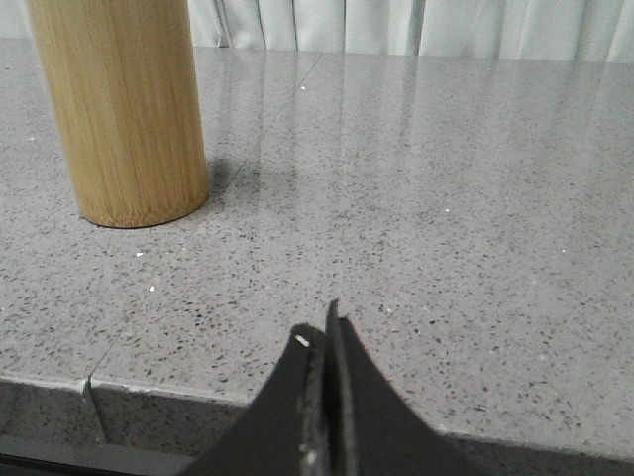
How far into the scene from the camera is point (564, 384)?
0.19 metres

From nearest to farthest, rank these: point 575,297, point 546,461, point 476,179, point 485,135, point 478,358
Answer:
point 546,461 → point 478,358 → point 575,297 → point 476,179 → point 485,135

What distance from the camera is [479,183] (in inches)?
13.53

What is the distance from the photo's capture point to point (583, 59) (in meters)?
0.68

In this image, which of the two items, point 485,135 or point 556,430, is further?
point 485,135

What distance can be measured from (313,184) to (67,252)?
158 millimetres

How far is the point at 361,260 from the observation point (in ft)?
0.86

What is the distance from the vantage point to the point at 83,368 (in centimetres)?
19.5

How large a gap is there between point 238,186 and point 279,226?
0.06 m

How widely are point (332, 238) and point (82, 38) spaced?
0.16 m

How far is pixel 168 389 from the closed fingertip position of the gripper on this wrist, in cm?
9.5

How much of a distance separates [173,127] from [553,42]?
60.3cm

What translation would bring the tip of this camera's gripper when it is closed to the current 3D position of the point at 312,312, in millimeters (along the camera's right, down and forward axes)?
(-4, 8, 108)

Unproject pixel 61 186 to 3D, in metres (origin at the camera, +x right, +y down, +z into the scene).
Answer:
(-0.171, -0.027, 0.335)

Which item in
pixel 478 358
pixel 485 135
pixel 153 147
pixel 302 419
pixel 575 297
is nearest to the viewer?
pixel 302 419

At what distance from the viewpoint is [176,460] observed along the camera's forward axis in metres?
0.20

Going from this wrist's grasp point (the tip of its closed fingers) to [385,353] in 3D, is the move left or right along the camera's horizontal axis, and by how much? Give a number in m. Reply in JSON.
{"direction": "right", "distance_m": 0.027}

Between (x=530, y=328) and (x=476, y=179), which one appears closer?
(x=530, y=328)

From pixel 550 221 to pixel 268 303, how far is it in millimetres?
183

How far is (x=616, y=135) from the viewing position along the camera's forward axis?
429 mm

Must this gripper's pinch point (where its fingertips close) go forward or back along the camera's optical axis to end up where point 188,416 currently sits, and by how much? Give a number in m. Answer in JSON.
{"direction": "forward", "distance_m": 0.072}

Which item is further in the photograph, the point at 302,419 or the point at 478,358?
the point at 478,358

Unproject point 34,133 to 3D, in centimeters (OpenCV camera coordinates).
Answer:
(-24.1, -8.0, 42.4)

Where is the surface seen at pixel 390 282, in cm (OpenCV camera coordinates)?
(3.9, 2.8, 24.5)

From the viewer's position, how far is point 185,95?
27.4 cm

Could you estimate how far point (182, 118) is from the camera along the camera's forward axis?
0.28m

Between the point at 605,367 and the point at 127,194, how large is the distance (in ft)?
0.81
